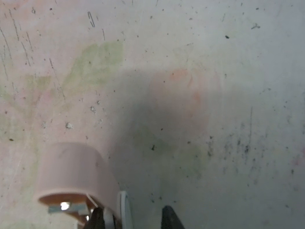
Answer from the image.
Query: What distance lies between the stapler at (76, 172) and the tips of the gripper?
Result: 0.047 meters
